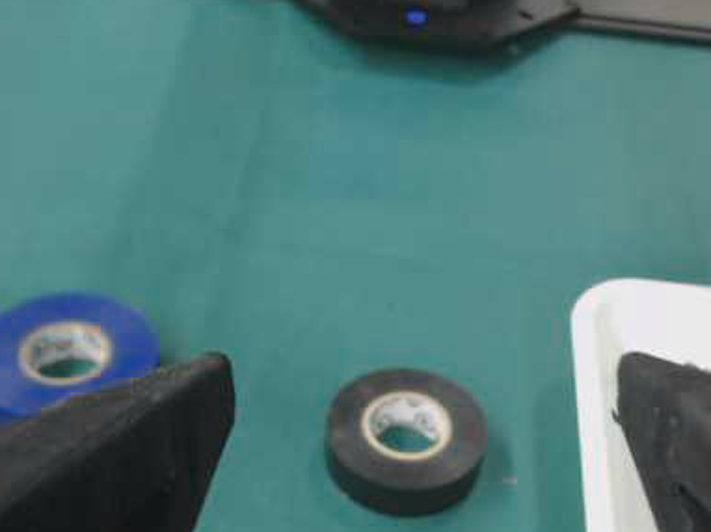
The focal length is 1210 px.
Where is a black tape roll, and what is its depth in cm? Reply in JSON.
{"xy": [406, 484], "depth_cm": 45.8}
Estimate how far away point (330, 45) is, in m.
0.727
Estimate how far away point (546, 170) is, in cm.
66.0
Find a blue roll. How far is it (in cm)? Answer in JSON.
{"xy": [58, 346], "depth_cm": 50.4}
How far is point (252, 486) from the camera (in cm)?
47.2
